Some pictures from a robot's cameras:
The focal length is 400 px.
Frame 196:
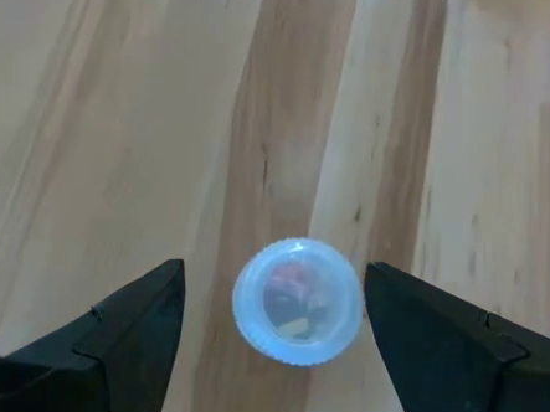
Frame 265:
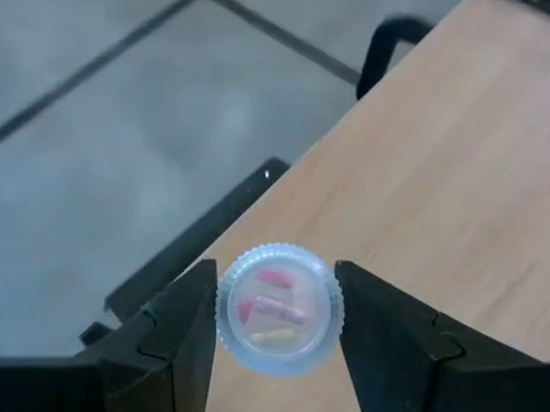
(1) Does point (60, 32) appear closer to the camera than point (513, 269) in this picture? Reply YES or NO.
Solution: NO
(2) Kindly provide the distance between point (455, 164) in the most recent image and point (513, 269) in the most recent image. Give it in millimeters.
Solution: 73 millimeters
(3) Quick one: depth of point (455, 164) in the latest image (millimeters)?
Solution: 270 millimeters
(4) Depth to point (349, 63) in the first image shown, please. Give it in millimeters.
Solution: 192 millimeters
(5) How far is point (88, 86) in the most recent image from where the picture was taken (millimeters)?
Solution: 1533 millimeters
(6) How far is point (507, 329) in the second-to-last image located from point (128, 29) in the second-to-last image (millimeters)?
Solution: 191 millimeters
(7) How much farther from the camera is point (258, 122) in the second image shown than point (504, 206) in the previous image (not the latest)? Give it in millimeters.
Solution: 1267 millimeters
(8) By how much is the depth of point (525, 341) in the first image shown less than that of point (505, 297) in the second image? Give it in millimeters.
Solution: 166 millimeters
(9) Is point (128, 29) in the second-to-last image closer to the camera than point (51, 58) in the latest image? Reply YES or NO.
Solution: YES
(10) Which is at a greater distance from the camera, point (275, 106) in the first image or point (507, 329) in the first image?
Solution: point (275, 106) in the first image
